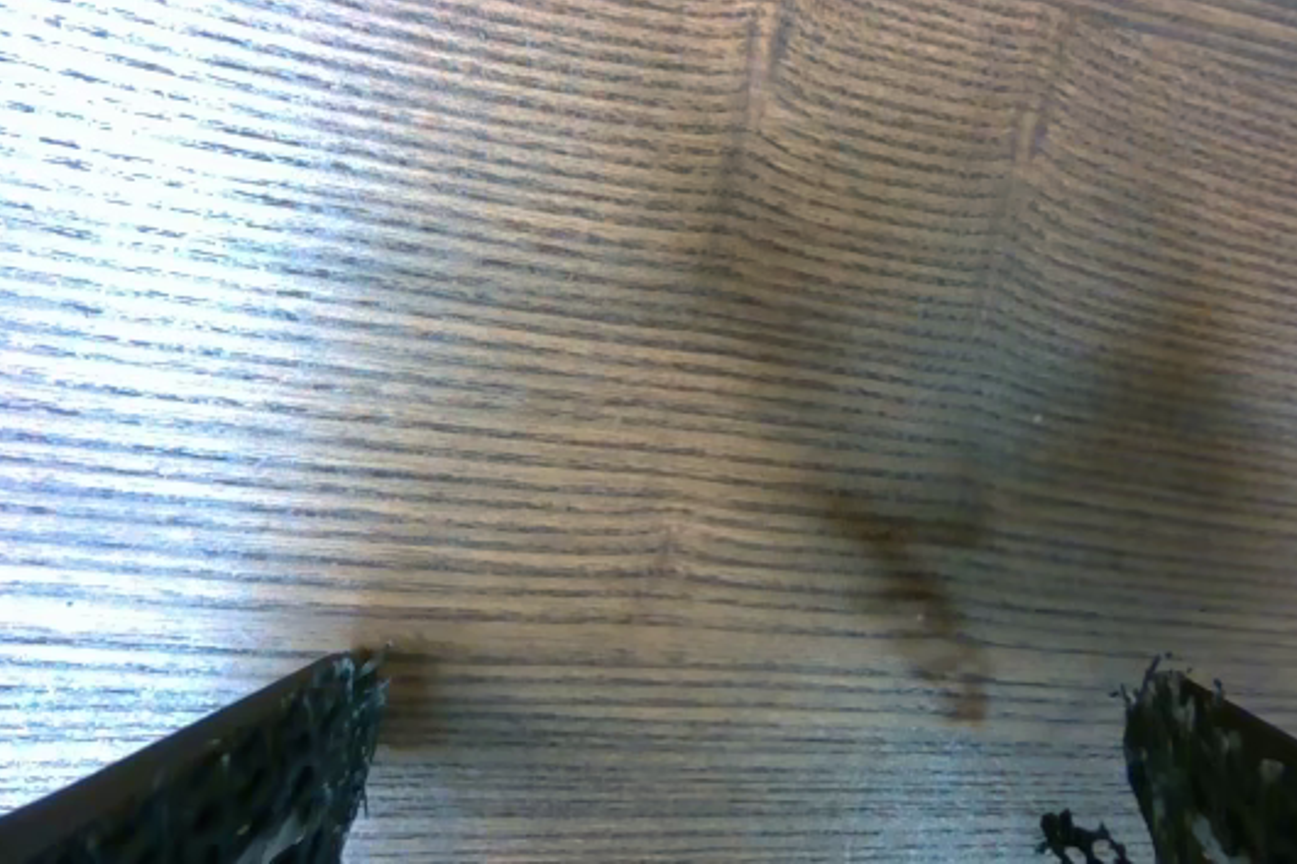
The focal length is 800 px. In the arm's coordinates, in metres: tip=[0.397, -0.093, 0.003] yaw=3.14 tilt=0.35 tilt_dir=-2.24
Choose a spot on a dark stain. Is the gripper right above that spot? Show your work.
Dark stain: pixel (928, 625)
Spot straight below the gripper: (733, 654)
Gap right in the picture ~ 0.029 m
Gap up in the picture ~ 0.001 m
Picture right, in the arm's axes = (cos(yaw), sin(yaw)) = (cos(3.14), sin(3.14)) = (-1.000, 0.002)
Picture up, in the arm's axes = (-sin(yaw), cos(yaw)) = (-0.002, -1.000)
Move = gap right * picture right + gap up * picture up = 0.029 * (-1.000, 0.002) + 0.001 * (-0.002, -1.000) = (-0.029, -0.001) m
Goal = tip + move = (0.397, -0.093) + (-0.029, -0.001) = (0.368, -0.094) m
Distance to move = sqrt((-0.029)**2 + (-0.001)**2) = 0.029 m
Lined up (within 0.02 m)? 0.029 >= 0.02, so no
